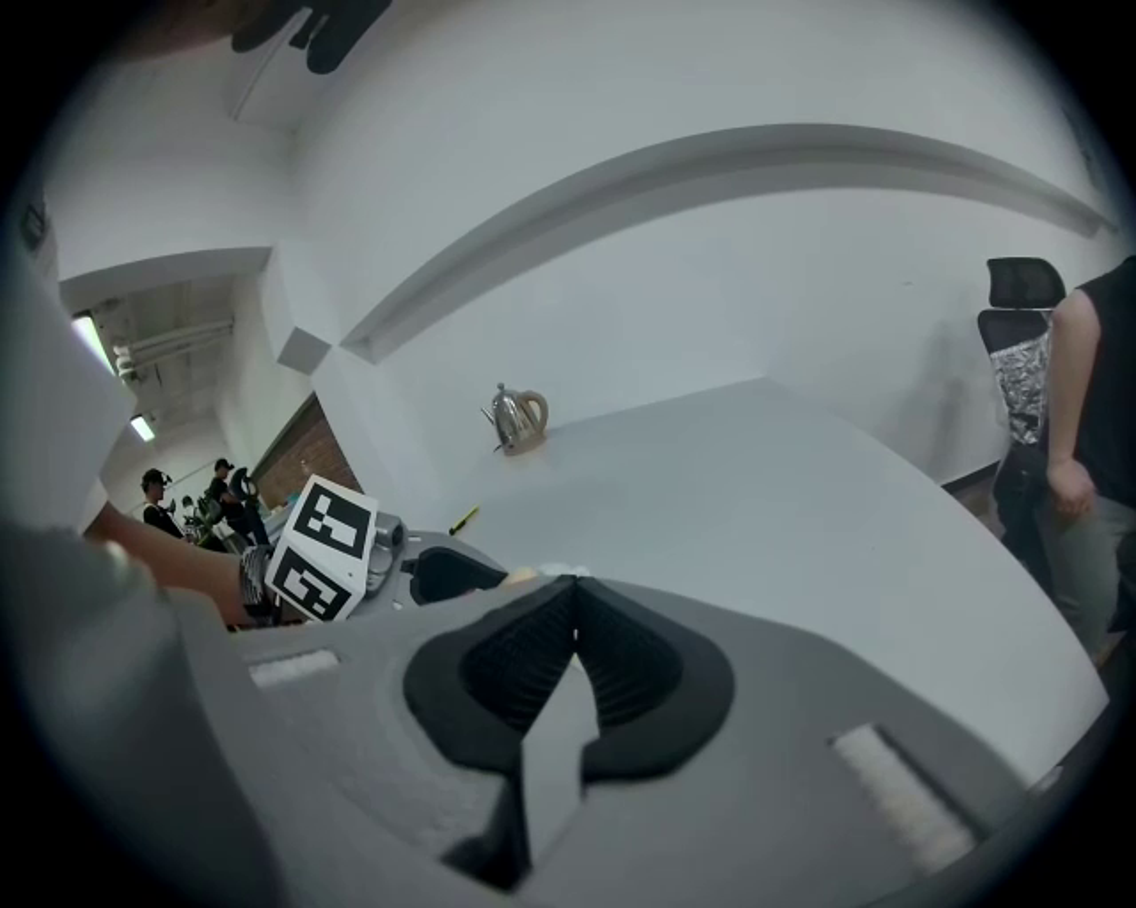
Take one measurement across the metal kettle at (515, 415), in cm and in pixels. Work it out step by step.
True size ~ 17.7 cm
Endpoints: (496, 426), (543, 401)
Size in pixels = sqrt((543 - 496)**2 + (426 - 401)**2) = 53 px
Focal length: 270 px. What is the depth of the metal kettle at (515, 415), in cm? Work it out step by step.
Depth = focal length * true size / size in pixels = 270 * 17.7 / 53 = 90.2 cm
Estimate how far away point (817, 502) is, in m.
0.259
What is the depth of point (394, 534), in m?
0.194
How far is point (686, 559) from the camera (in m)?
0.275
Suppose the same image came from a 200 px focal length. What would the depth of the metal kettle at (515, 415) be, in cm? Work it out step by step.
Depth = focal length * true size / size in pixels = 200 * 17.7 / 53 = 66.8 cm
